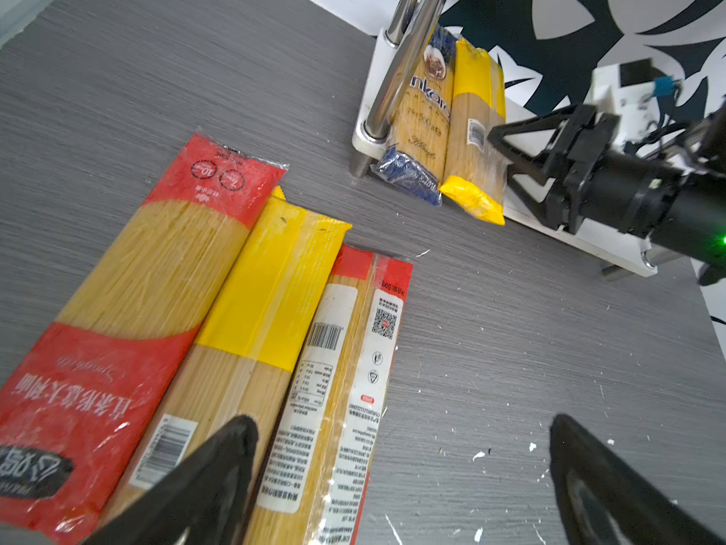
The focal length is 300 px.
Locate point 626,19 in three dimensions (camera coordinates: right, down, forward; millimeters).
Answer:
(411, -370, 419)

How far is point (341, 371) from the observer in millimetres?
264

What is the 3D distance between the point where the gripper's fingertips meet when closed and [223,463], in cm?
5.1

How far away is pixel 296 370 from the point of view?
270 mm

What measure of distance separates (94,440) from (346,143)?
0.343 metres

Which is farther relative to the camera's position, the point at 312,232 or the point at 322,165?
the point at 322,165

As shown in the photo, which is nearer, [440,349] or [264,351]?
[264,351]

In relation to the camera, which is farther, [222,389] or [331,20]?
[331,20]

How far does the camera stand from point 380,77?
14.08 inches

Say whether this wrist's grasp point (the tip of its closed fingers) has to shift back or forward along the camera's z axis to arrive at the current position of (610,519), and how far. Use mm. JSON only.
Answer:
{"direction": "back", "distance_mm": 35}

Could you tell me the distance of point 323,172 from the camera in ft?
1.200

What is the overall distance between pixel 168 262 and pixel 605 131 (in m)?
0.358

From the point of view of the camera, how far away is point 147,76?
33.5 cm

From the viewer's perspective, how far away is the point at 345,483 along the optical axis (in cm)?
23.6

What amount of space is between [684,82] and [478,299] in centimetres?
55.3

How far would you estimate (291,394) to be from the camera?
0.257 m

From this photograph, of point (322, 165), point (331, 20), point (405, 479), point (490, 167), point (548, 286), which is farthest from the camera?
point (331, 20)

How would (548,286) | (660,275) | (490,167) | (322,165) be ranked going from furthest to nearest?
(660,275)
(548,286)
(322,165)
(490,167)

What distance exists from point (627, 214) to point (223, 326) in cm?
33.3

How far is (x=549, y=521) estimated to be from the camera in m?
0.310

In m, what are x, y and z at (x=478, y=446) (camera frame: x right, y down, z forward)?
(0.122, 0.170, 0.313)

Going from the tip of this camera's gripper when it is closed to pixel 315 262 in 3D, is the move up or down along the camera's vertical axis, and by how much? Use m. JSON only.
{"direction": "up", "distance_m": 0.057}

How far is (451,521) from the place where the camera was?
0.926 ft

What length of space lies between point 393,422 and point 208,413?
0.518ft

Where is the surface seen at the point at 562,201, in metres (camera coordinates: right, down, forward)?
(0.181, -0.060, 0.255)

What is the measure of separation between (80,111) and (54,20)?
10.3 cm

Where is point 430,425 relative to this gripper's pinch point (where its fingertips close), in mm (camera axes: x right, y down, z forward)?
(60, 96, 210)
